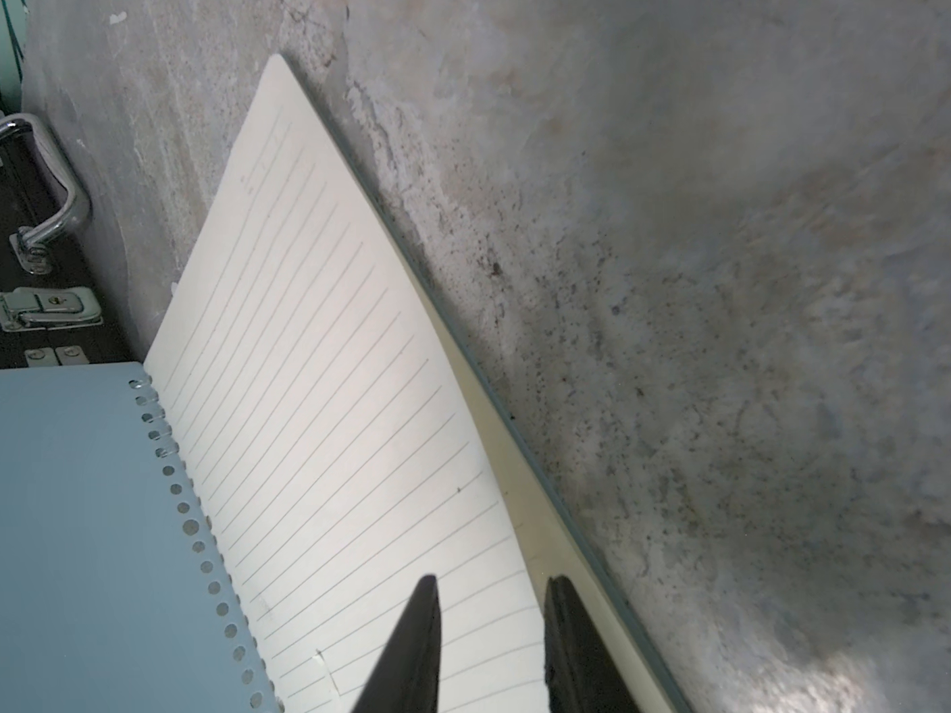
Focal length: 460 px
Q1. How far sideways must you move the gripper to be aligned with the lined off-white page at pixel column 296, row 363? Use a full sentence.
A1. The left/right gap between the gripper fingers and the lined off-white page at pixel column 296, row 363 measures 7.2 centimeters to the left.

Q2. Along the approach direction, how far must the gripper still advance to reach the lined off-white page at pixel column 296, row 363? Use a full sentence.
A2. The gripper's remaining advance to be level with the lined off-white page at pixel column 296, row 363 is 8.7 centimeters.

